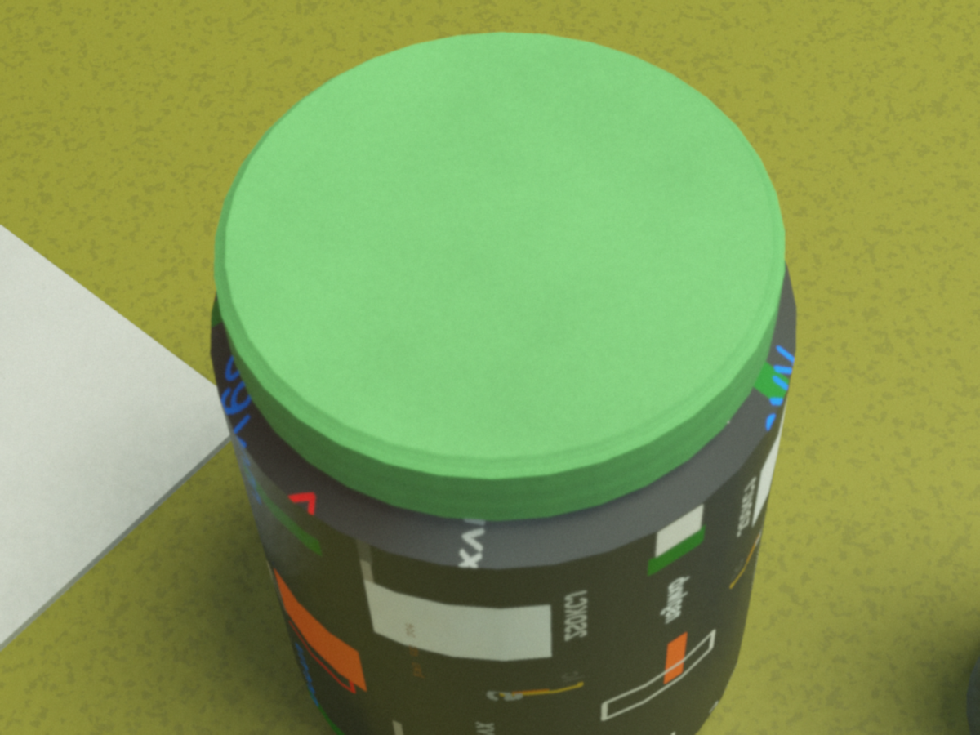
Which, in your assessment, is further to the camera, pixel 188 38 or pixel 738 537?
pixel 188 38

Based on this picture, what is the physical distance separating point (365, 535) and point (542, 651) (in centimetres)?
3.7

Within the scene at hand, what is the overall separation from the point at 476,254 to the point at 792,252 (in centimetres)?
16.5

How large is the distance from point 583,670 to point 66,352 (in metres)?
0.16

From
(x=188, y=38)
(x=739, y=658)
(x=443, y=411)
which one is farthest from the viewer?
(x=188, y=38)

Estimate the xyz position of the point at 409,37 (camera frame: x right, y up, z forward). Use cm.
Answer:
(-2.0, 8.3, 44.0)

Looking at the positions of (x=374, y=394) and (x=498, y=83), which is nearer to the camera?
(x=374, y=394)

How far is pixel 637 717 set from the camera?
0.967ft

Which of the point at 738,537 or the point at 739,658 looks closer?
the point at 738,537

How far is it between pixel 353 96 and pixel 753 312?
7.1cm

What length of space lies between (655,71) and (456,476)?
3.01 inches

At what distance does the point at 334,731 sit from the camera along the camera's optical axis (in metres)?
0.33

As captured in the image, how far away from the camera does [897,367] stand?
377 millimetres

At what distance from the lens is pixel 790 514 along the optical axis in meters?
0.36

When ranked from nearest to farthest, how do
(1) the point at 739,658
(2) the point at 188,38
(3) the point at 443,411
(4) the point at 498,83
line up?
(3) the point at 443,411 < (4) the point at 498,83 < (1) the point at 739,658 < (2) the point at 188,38

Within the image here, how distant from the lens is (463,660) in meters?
0.27

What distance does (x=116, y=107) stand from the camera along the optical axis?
0.43 m

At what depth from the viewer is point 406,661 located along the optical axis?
27.2cm

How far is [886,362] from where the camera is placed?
37.8cm

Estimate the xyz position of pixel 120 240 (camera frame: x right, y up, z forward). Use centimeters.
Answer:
(-8.6, 2.9, 40.5)

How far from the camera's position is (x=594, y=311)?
0.24m

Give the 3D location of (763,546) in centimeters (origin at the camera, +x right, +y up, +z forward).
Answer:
(5.5, -3.6, 35.3)

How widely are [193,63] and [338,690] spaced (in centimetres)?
19.5
